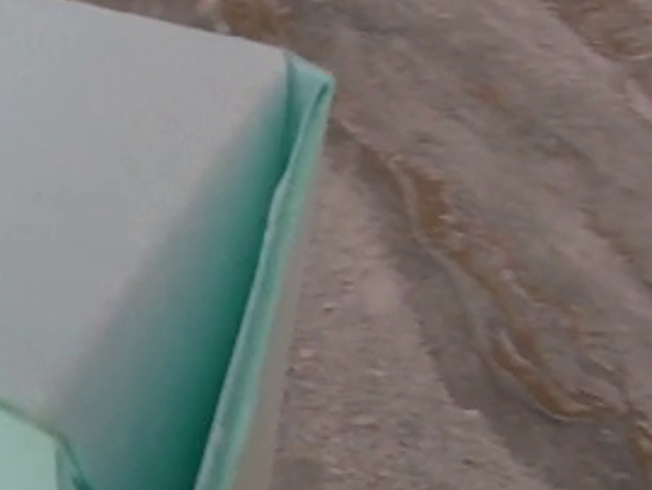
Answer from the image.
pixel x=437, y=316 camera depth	26.9 cm
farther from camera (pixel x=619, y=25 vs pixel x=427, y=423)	pixel x=619, y=25
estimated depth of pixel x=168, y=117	8.0 cm
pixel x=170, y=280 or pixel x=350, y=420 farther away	pixel x=350, y=420
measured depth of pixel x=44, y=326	6.2 cm
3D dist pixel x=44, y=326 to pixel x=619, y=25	29.0 cm
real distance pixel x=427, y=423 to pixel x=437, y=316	3.0 cm
